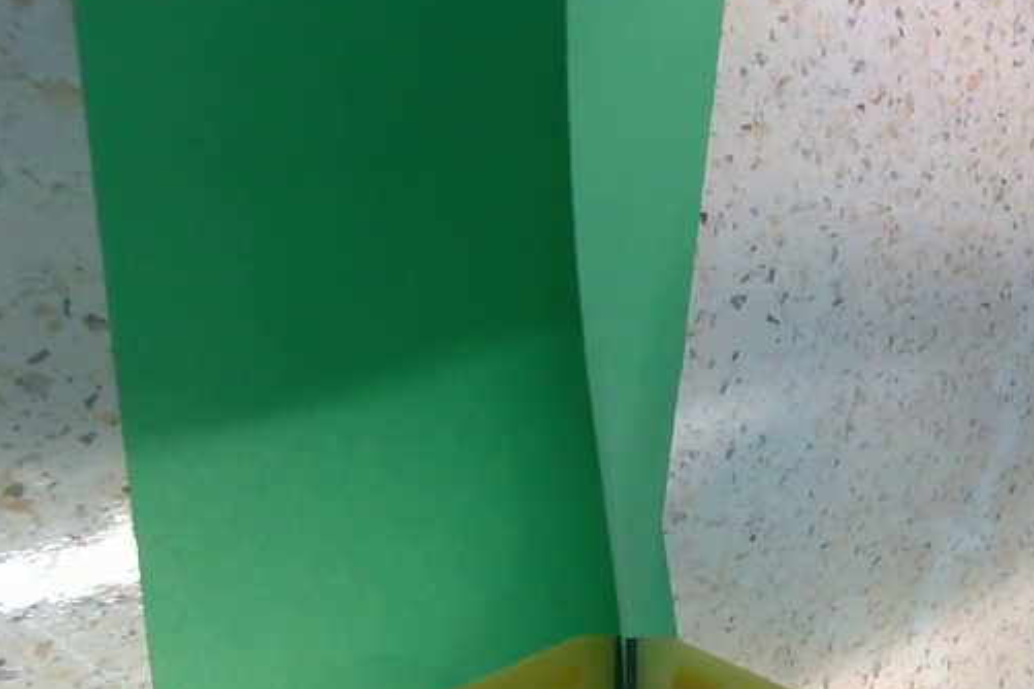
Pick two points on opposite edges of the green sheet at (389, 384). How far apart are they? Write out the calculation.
True size: about 9.6 cm
Opposite edges: (120, 384), (675, 384)
Size in the image = 675 - 120 = 555 px
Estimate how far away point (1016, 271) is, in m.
0.229
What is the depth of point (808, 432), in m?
0.194
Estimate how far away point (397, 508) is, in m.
0.133
